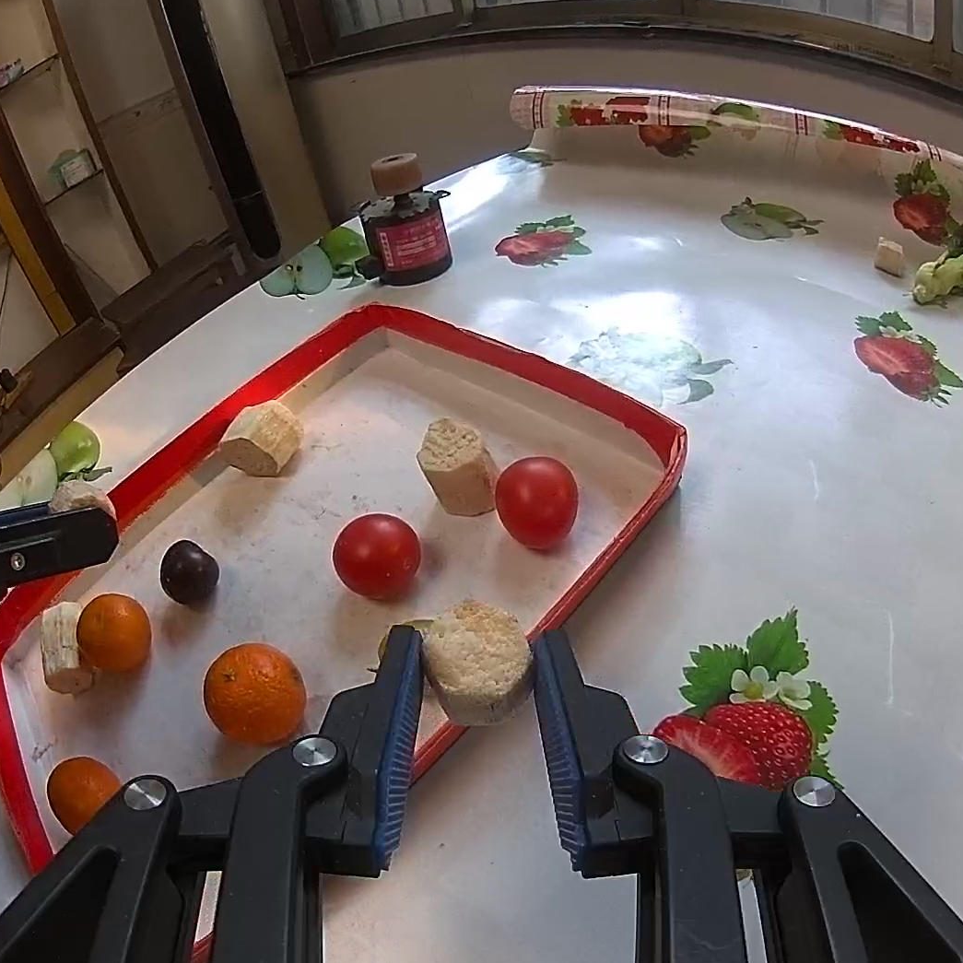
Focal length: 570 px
> I'm curious how wide the round beige chunk seen at 476,651 is. Report lengths in cm. Format: JSON
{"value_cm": 2.2}
> How far off is the round beige chunk seen at 476,651 from whoever took this picture (cm)? Format: JSON
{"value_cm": 11.5}
> Any idea how far the tray seen at 384,368 is from the round beige chunk seen at 476,651 (cm)? Format: JSON
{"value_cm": 23.1}
